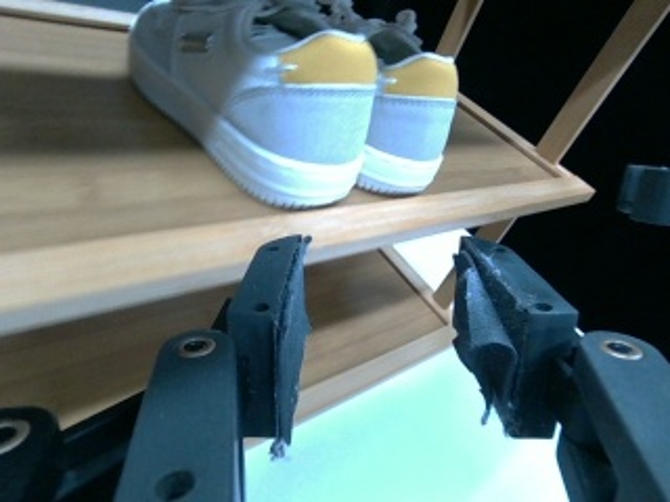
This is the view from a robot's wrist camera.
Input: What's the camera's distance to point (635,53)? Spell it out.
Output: thirty centimetres
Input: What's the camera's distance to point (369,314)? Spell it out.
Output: forty-three centimetres
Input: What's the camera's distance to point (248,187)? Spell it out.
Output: nineteen centimetres
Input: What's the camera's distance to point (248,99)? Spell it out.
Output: eighteen centimetres
